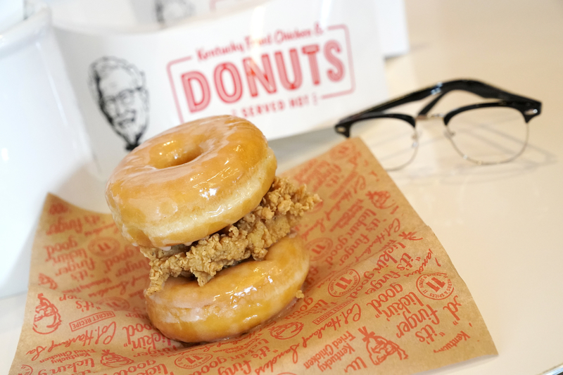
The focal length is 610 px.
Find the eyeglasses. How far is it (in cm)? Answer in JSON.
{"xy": [459, 123], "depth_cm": 50.1}
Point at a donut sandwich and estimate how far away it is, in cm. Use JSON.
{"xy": [211, 227], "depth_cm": 29.3}
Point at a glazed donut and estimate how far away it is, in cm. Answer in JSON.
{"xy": [190, 181], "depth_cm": 28.6}
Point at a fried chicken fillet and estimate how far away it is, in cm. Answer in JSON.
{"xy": [233, 238], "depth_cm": 30.4}
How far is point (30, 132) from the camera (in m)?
0.37
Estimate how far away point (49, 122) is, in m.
0.39
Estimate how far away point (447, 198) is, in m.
0.39
